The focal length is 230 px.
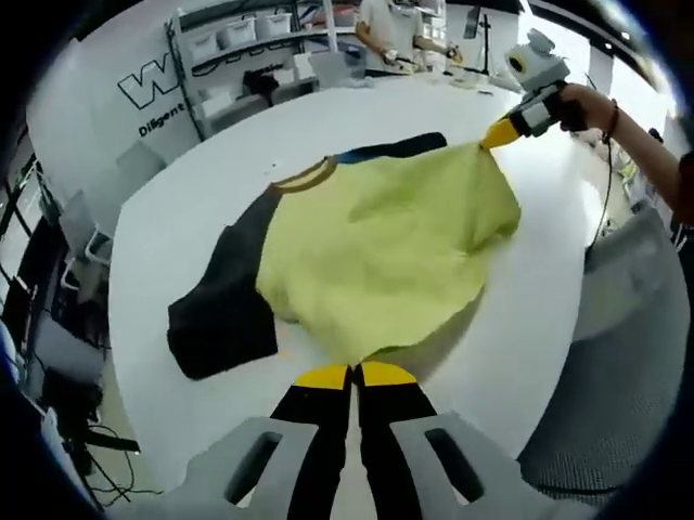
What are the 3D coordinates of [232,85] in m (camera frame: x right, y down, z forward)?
(-1.208, -1.771, 1.584)

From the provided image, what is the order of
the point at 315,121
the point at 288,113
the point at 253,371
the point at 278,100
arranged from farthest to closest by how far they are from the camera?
the point at 278,100
the point at 288,113
the point at 315,121
the point at 253,371

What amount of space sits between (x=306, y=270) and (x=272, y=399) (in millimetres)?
144

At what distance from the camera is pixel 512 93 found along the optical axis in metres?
1.037

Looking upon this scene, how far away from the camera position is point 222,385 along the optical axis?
19.2 centimetres

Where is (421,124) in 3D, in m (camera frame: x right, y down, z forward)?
(0.188, -0.369, 0.526)

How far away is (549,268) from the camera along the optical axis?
0.757 ft

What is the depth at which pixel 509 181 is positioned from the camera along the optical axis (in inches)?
13.67

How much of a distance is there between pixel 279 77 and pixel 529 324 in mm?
2555

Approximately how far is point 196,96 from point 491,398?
2218 mm

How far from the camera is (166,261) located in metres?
0.315

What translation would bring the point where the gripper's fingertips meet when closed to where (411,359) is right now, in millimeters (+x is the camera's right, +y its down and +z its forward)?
(58, 43, 72)

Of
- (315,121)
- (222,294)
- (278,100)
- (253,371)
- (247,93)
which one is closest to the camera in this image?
(253,371)

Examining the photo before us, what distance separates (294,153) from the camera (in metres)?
0.473

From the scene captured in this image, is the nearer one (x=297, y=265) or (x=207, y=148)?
(x=297, y=265)

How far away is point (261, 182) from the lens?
1.353ft

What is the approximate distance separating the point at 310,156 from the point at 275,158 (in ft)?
0.290

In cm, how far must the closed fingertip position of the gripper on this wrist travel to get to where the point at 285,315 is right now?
12.8

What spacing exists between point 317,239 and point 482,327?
0.713 feet

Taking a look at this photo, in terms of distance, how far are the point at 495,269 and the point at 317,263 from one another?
214 mm

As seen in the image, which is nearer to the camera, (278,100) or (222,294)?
(222,294)

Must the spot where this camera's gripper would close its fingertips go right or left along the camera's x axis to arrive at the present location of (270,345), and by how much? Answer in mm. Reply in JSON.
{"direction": "left", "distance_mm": 82}

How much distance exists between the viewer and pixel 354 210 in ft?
0.985

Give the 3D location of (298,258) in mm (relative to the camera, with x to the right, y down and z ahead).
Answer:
(-63, -2, 270)

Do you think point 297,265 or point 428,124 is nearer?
point 297,265

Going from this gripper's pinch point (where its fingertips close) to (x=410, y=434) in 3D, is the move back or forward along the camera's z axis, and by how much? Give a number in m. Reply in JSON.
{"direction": "back", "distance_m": 0.072}

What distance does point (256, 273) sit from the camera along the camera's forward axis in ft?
0.881
